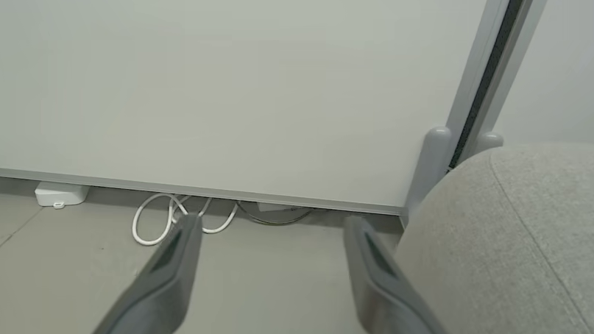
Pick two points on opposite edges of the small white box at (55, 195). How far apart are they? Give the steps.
Physical size ≈ 9.9 cm
Opposite edges: (35, 193), (85, 198)
Apparent size = √((85 - 35)² + (198 - 193)²) = 50 px
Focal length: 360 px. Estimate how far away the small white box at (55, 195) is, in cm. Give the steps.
Depth = focal length × physical size / apparent size = 360 × 9.9 / 50 = 71.3 cm
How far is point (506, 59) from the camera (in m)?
0.499
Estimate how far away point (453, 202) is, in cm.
29.6
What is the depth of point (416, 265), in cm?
31.6
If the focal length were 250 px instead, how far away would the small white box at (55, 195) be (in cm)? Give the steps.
Depth = focal length × physical size / apparent size = 250 × 9.9 / 50 = 49.5 cm
